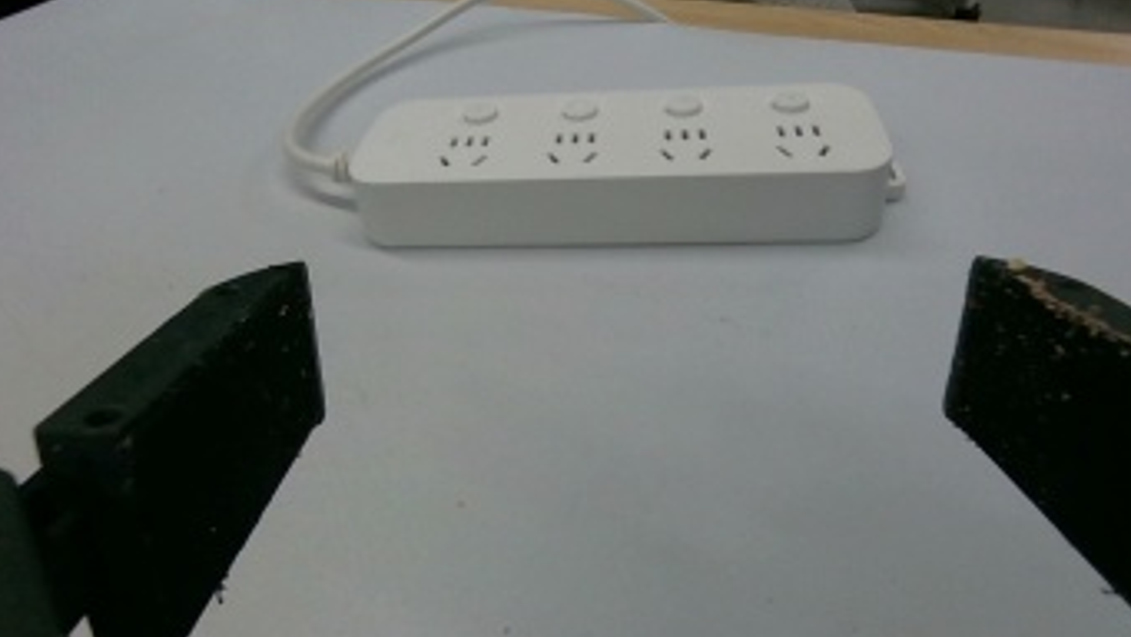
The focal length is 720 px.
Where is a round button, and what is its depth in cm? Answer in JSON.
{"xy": [684, 107], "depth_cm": 28.7}
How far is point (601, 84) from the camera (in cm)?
38.8
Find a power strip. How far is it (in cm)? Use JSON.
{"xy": [731, 164], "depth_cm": 25.7}
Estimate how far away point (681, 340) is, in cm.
23.5
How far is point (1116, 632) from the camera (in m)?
0.154
